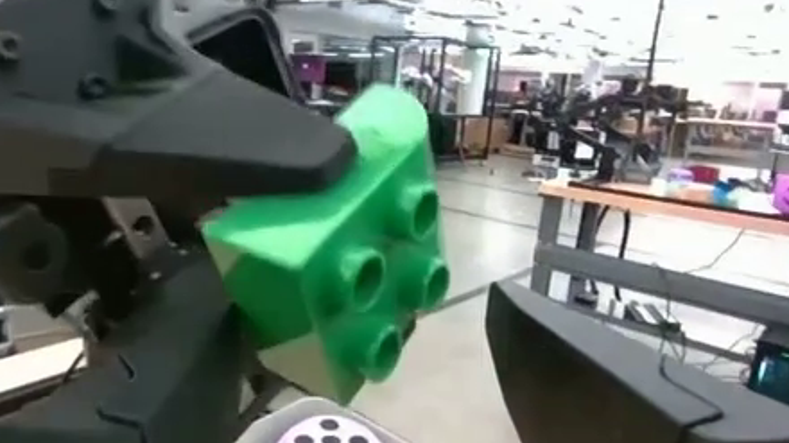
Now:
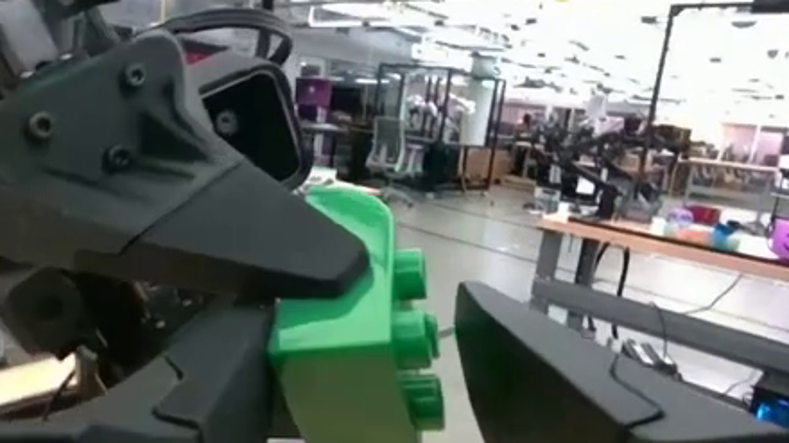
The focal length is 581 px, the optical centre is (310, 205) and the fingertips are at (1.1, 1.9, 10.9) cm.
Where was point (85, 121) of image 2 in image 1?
[56, 44]
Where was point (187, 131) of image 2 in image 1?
[163, 49]
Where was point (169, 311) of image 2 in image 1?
[164, 262]
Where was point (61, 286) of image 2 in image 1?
[47, 231]
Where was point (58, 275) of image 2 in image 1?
[42, 220]
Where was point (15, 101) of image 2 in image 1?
out of view
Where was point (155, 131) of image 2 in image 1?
[132, 56]
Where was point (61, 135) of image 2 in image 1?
[31, 59]
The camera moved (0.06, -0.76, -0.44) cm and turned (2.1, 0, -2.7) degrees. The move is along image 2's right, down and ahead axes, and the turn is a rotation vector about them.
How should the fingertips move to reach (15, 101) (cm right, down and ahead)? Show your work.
Match in image 1: out of view, so can't triangulate
Depth by eye ≈ 11.7 cm
Right of the camera = (x - centre x) * depth / focal length = (15 - 310) * 11.7 / 581 = -5.9 cm
Down from the camera = (y - centre y) * depth / focal length = (101 - 205) * 11.7 / 581 = -2.1 cm
Offset = (right, down, depth) - fingertips = (-5.9, -2.1, 11.7) - (1.1, 1.9, 10.9) = (-7.0, -4.0, 0.8) cm
Between the fingers? no
